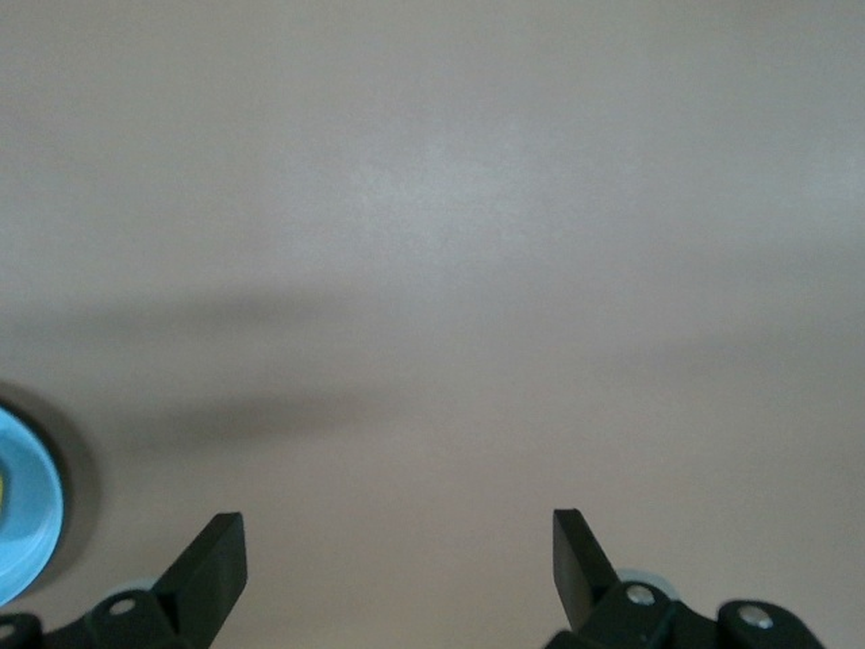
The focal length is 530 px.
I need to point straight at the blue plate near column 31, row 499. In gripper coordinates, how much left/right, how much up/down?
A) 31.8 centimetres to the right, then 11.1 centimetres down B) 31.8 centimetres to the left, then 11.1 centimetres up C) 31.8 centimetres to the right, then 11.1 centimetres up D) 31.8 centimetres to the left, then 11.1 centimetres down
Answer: D)
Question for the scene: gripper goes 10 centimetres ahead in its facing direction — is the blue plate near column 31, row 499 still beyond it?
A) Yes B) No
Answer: A)
